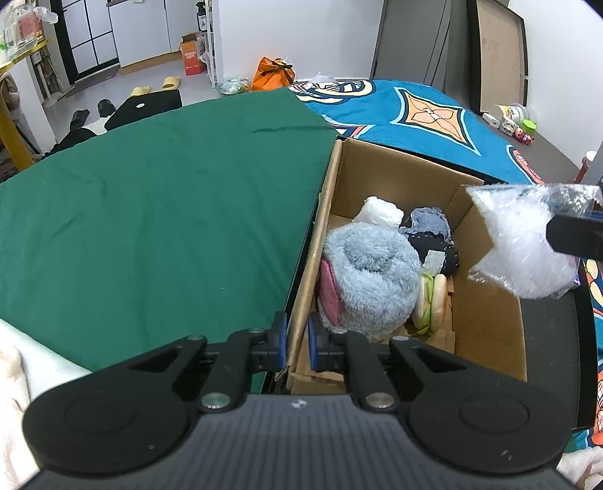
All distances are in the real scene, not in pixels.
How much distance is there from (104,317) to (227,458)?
0.275 meters

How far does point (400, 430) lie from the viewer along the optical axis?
4.7 centimetres

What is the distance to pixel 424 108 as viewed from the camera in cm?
49.9

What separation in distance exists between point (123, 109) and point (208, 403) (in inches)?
50.49

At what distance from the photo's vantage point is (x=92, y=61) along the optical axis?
180.7 cm

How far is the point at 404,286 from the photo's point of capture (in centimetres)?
18.1

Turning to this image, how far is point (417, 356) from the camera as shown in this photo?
0.078m

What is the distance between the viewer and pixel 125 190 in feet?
1.126

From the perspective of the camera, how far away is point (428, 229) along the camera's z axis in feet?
0.813

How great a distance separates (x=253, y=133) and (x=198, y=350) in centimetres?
40.2

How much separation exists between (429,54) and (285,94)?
104.9cm

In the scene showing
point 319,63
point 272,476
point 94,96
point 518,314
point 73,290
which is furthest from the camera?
point 94,96

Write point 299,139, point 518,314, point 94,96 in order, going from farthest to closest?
point 94,96
point 299,139
point 518,314

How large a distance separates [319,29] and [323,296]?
5.036ft

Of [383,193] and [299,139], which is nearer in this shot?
[383,193]

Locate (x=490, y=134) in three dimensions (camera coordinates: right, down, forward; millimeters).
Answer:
(419, -251, 466)

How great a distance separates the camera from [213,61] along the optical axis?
1.282 metres

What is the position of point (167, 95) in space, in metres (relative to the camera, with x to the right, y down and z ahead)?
(-0.558, -0.666, 0.978)

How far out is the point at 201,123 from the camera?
43.4 cm

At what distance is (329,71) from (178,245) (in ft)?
5.031

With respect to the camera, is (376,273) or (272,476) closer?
(272,476)

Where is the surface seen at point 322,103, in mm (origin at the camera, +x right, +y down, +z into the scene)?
(48, -279, 483)

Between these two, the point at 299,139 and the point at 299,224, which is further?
the point at 299,139
